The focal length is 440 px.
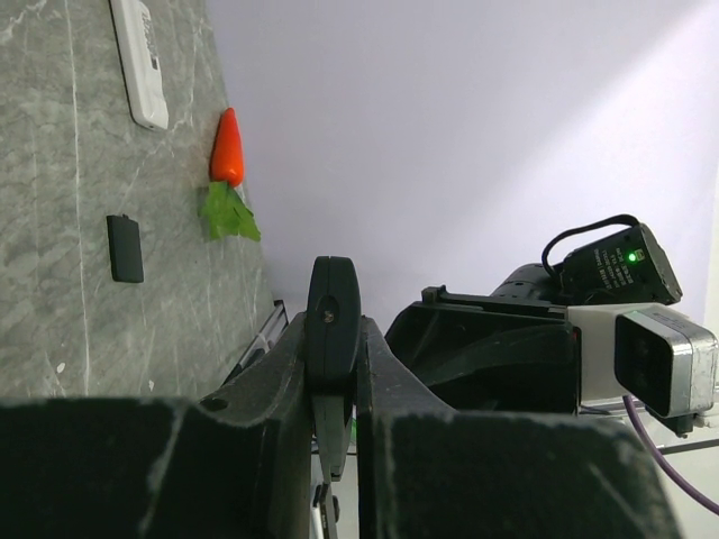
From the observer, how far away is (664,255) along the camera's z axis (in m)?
0.280

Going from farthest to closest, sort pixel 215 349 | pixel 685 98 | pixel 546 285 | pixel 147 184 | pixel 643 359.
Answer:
pixel 685 98
pixel 215 349
pixel 147 184
pixel 546 285
pixel 643 359

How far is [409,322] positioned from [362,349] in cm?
16.8

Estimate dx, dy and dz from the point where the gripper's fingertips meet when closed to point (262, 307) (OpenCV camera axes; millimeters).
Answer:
(-157, 41, 599)

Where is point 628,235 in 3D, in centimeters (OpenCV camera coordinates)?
(17.7, -2.4, 28.5)

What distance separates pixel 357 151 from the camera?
0.777 meters

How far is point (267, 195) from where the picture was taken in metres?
0.802

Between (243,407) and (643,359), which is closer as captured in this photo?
(243,407)

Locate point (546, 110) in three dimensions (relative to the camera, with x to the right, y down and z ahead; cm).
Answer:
(32.3, -27.8, 74.8)

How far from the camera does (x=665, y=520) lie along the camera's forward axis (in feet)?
0.097

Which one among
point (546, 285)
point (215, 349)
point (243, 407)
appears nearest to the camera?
point (243, 407)

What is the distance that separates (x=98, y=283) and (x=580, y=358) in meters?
0.347

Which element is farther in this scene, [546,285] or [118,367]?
[118,367]

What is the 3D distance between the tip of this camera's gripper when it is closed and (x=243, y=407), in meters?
0.077

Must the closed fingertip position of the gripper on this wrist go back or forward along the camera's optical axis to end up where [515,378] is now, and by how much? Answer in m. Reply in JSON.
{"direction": "forward", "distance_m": 0.109}

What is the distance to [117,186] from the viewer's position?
0.389 metres

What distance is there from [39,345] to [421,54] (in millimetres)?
690

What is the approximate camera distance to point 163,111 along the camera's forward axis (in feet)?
1.496

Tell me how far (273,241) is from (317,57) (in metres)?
0.330

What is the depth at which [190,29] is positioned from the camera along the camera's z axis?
62.0cm

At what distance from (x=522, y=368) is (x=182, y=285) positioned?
36.8 centimetres

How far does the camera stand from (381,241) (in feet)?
2.682

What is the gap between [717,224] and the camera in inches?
31.20

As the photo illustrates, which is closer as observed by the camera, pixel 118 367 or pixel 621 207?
pixel 118 367

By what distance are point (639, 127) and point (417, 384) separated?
85.8 cm

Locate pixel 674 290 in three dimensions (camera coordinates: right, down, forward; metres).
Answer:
(0.199, 0.011, 0.273)

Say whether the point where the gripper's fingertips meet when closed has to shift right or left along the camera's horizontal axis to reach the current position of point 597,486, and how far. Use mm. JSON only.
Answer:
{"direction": "right", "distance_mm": 23}
